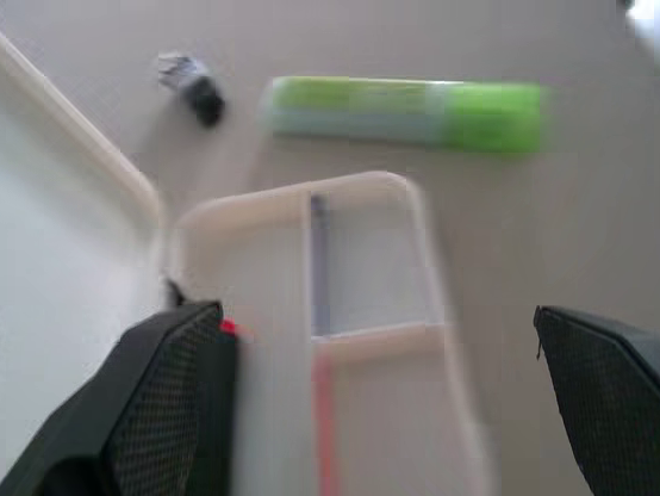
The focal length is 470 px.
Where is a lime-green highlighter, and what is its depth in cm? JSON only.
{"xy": [493, 118], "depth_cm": 18.6}
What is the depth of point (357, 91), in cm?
20.8
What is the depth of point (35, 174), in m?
0.155
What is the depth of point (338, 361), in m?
0.155
